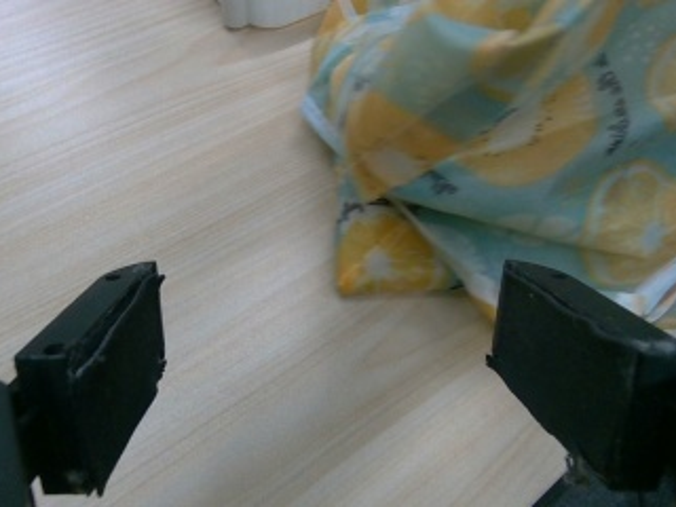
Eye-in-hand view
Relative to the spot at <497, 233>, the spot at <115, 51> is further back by sixty-two millimetres.
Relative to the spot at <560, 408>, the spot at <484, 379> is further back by eighty-six millimetres.
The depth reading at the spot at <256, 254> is one hundred eighty-two millimetres.
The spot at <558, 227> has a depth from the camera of one hundred seventy millimetres.
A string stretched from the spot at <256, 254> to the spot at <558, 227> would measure one hundred twelve millimetres.
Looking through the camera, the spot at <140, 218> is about one hundred eighty-five millimetres away.
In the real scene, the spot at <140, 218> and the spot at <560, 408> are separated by one hundred sixty-four millimetres, point to point.
